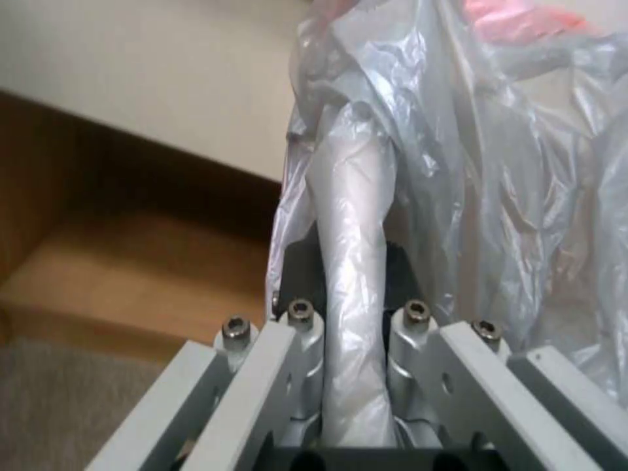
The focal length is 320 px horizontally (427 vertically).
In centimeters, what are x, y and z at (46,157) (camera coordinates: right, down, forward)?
(-35.3, -7.7, 41.4)

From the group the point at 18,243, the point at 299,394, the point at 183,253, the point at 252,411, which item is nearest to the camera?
the point at 252,411

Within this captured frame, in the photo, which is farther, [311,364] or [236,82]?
[236,82]

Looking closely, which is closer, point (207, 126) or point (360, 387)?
point (360, 387)

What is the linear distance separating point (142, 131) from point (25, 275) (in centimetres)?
25.6

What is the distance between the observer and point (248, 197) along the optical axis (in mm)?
643

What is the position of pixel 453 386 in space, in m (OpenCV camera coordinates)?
(0.035, 0.028, 0.078)

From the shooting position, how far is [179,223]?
542 millimetres

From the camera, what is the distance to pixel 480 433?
0.229ft

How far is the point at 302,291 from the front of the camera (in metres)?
0.106

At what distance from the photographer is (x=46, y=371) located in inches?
15.53

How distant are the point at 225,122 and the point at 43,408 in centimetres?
34.3

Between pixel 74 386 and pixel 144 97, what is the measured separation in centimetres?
30.4

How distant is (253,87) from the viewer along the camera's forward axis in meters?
0.276

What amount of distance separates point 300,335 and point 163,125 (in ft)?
0.831

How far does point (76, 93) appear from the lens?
0.268 metres

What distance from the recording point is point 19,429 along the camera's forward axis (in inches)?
13.85

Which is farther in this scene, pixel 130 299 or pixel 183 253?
pixel 183 253

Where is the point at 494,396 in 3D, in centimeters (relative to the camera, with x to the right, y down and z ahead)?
(3.8, 2.5, 6.5)

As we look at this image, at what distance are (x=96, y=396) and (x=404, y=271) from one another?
440mm

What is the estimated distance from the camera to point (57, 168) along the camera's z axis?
17.31 inches

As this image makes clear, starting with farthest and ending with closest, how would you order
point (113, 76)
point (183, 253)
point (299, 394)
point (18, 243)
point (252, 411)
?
point (183, 253) > point (18, 243) > point (113, 76) > point (299, 394) > point (252, 411)

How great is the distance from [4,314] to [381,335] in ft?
1.617
